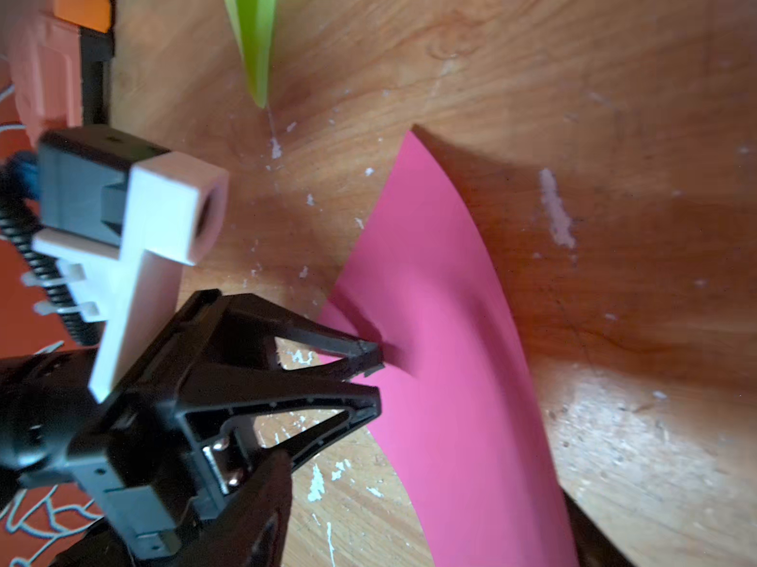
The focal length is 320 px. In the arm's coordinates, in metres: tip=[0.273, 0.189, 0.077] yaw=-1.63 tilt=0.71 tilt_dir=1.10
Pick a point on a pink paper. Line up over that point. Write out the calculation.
Pink paper: at (416, 296)
Spot straight below the gripper: (488, 386)
Gap right in the picture: about -0.039 m
Gap up in the picture: about 0.031 m
Picture right, in the arm's axes = (cos(yaw), sin(yaw)) = (cos(-1.63), sin(-1.63)) = (-0.059, -0.998)
Picture up, in the arm's axes = (-sin(yaw), cos(yaw)) = (0.998, -0.059)
Move = gap right * picture right + gap up * picture up = -0.039 * (-0.059, -0.998) + 0.031 * (0.998, -0.059) = (0.033, 0.037) m
Goal = tip + move = (0.273, 0.189) + (0.033, 0.037) = (0.306, 0.226) m
Distance to move = sqrt(0.033^2 + 0.037^2) = 0.050 m
Lined up before moving (within 0.02 m)? 0.050 >= 0.02, so no
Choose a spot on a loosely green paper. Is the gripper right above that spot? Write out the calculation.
Loosely green paper: at (259, 20)
Spot straight below the gripper: (488, 386)
Gap right in the picture: about -0.149 m
Gap up in the picture: about 0.172 m
Picture right, in the arm's axes = (cos(yaw), sin(yaw)) = (cos(-1.63), sin(-1.63)) = (-0.059, -0.998)
Picture up, in the arm's axes = (-sin(yaw), cos(yaw)) = (0.998, -0.059)
Move = gap right * picture right + gap up * picture up = -0.149 * (-0.059, -0.998) + 0.172 * (0.998, -0.059) = (0.180, 0.139) m
Goal = tip + move = (0.273, 0.189) + (0.180, 0.139) = (0.453, 0.328) m
Distance to move = sqrt(0.180^2 + 0.139^2) = 0.227 m
Lined up (within 0.02 m)? 0.227 >= 0.02, so no
